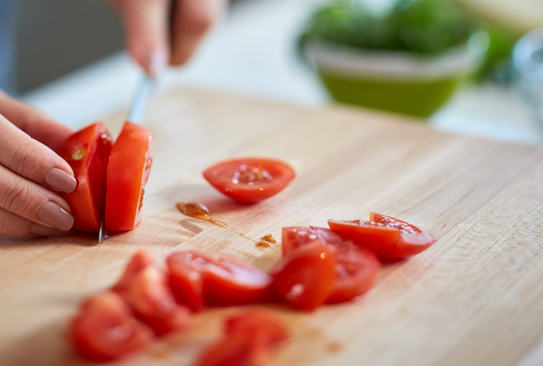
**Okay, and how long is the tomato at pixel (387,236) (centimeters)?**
approximately 5.1 cm

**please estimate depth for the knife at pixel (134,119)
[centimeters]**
approximately 54.8 cm

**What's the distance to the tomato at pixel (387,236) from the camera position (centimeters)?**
approximately 43.4 cm

